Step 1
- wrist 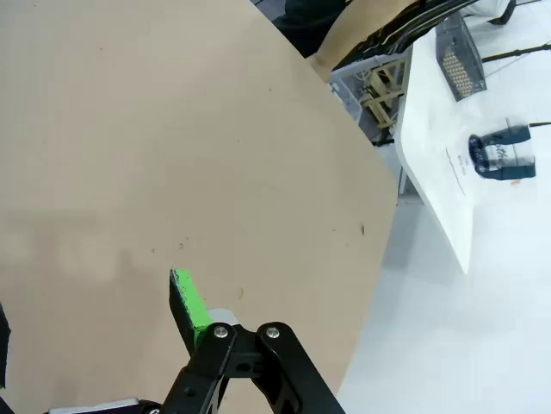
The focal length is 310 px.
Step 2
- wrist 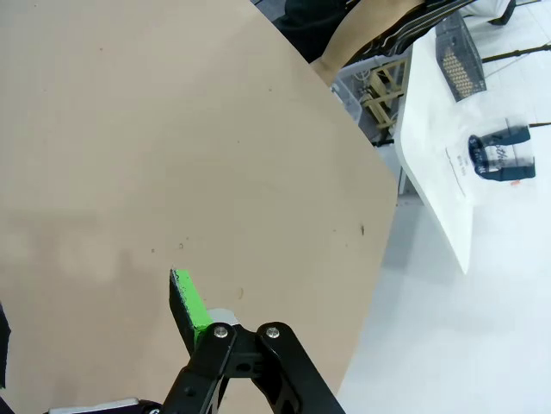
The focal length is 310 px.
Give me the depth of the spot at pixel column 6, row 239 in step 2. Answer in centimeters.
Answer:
21.4 centimeters.
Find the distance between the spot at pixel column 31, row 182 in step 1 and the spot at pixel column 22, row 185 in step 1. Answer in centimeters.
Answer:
1.1 centimeters.
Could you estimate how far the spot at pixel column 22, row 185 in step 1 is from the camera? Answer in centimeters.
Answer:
22.2 centimeters.
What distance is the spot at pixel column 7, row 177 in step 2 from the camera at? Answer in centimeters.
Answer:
21.8 centimeters.
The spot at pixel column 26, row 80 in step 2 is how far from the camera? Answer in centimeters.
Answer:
22.7 centimeters.
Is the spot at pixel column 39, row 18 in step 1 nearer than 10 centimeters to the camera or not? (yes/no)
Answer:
No.
